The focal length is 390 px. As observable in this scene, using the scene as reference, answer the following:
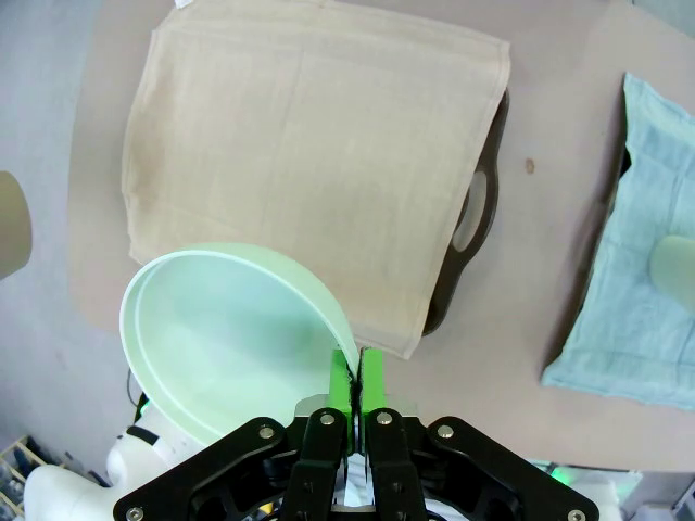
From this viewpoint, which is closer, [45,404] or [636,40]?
[636,40]

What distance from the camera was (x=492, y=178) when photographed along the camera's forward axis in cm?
35.6

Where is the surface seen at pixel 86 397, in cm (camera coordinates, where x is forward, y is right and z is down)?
(180.7, -150.2, 74.9)

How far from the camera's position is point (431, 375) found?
451mm

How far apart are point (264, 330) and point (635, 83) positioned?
17.65 inches

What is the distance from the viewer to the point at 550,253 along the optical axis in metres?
0.391

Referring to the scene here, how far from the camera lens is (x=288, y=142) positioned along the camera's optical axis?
0.405 meters

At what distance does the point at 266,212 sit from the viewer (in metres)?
0.429

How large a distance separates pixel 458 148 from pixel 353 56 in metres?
0.142

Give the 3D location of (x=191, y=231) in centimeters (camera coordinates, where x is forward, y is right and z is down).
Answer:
(44.6, -18.9, -4.2)

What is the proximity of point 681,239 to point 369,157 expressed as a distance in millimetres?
352

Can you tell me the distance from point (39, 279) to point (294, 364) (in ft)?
7.143

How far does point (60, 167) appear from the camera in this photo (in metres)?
1.415

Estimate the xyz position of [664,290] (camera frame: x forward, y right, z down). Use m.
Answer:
(0.338, 0.350, 0.027)

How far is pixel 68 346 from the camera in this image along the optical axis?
1.713 meters

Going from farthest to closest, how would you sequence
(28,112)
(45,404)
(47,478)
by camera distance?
(45,404)
(28,112)
(47,478)

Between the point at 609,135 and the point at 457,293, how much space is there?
24.9cm

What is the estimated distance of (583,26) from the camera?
1.044 feet

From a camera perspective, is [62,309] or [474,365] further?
[62,309]

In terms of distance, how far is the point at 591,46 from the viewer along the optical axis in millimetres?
323

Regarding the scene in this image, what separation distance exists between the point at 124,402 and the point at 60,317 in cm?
56.4

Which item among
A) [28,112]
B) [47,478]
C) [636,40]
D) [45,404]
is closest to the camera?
[636,40]

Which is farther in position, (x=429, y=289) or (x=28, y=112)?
(x=28, y=112)
